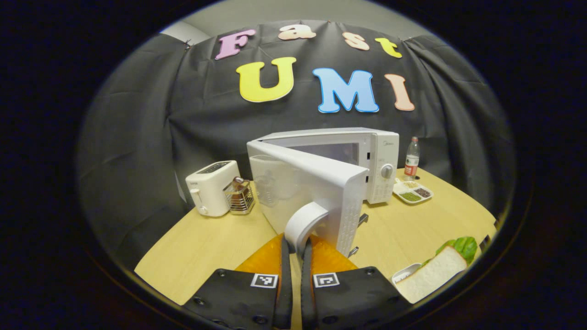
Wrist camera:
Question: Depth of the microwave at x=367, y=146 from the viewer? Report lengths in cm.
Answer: around 39.2 centimeters

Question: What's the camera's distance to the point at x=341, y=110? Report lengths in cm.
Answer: around 72.2 centimeters

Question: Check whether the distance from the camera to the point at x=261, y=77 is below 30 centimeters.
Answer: no

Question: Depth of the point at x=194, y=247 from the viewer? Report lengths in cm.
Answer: around 29.6 centimeters

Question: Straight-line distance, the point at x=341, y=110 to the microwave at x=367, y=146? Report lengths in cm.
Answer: around 44.1 centimeters

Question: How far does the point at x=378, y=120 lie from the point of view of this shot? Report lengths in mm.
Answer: around 725 millimeters

